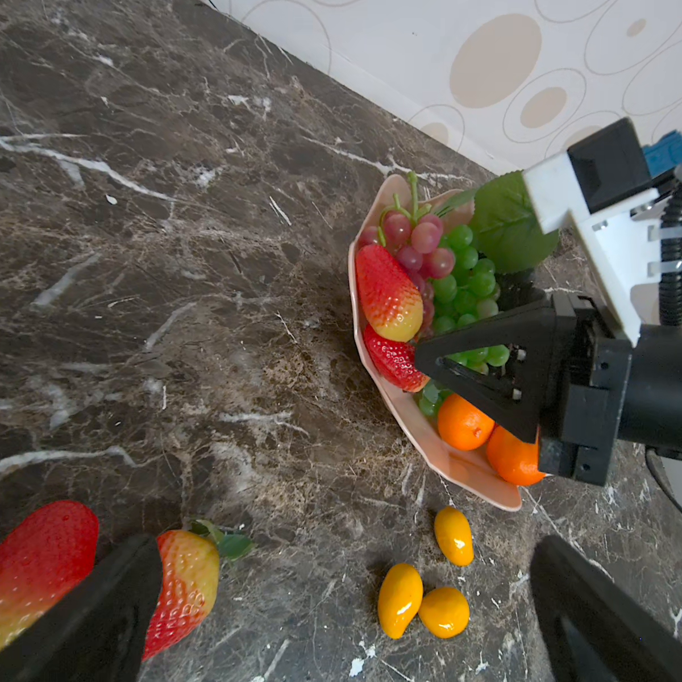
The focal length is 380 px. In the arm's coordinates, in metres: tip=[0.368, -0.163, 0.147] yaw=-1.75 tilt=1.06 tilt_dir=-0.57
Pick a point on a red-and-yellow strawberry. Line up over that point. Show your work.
Red-and-yellow strawberry: at (44, 557)
Where the gripper would land: (206, 556)
Error right in the picture: about -0.061 m
Error up in the picture: about 0.001 m
Picture right, in the arm's axes = (cos(yaw), sin(yaw)) = (cos(-1.75), sin(-1.75)) = (-0.178, -0.984)
Picture up, in the arm's axes = (-sin(yaw), cos(yaw)) = (0.984, -0.178)
Move = error right * picture right + error up * picture up = -0.061 * (-0.178, -0.984) + 0.001 * (0.984, -0.178) = (0.012, 0.060) m
New position = tip + move = (0.368, -0.163) + (0.012, 0.060) = (0.380, -0.103) m
Length of the move = sqrt(0.012^2 + 0.060^2) = 0.061 m
Lined up before the move (within 0.02 m)? 0.061 >= 0.02, so no
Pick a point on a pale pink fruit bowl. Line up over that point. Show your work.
Pale pink fruit bowl: at (465, 467)
Where the gripper would land: (206, 556)
Error right in the picture: about 0.173 m
Error up in the picture: about 0.052 m
Picture right, in the arm's axes = (cos(yaw), sin(yaw)) = (cos(-1.75), sin(-1.75)) = (-0.178, -0.984)
Picture up, in the arm's axes = (-sin(yaw), cos(yaw)) = (0.984, -0.178)
Move = error right * picture right + error up * picture up = 0.173 * (-0.178, -0.984) + 0.052 * (0.984, -0.178) = (0.020, -0.179) m
New position = tip + move = (0.368, -0.163) + (0.020, -0.179) = (0.388, -0.342) m
Length of the move = sqrt(0.020^2 + (-0.179)^2) = 0.180 m
Lined up before the move (within 0.02 m)? 0.180 >= 0.02, so no
